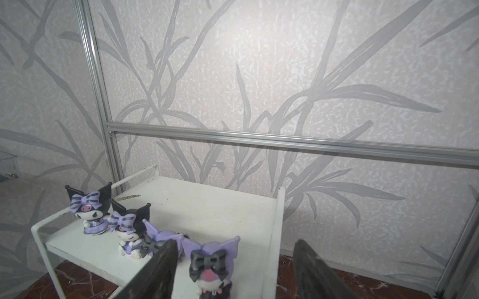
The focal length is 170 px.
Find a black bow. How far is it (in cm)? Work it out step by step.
Pixel: (203, 262)
Edge pixels: (190, 266), (225, 264)
Apparent size = √((225 - 190)² + (266 - 264)²) = 35 px
Physical size ≈ 2.8 cm
Distance from the camera = focal length · physical size / apparent size = 170 · 2.8 / 35 = 13.6 cm
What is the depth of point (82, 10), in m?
0.591
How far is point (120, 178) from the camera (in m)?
0.778
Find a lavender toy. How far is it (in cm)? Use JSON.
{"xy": [88, 206], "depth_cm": 21.2}
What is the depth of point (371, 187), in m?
0.492
